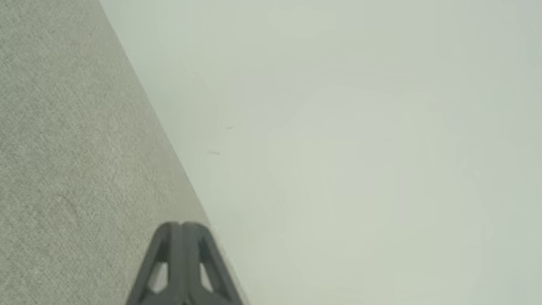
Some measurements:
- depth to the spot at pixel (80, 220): 24.2 centimetres.
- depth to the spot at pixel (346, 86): 65.8 centimetres.
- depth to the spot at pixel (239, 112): 65.5 centimetres.
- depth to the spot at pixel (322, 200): 73.8 centimetres.
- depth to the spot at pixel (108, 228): 27.2 centimetres.
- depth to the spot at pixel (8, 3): 26.0 centimetres.
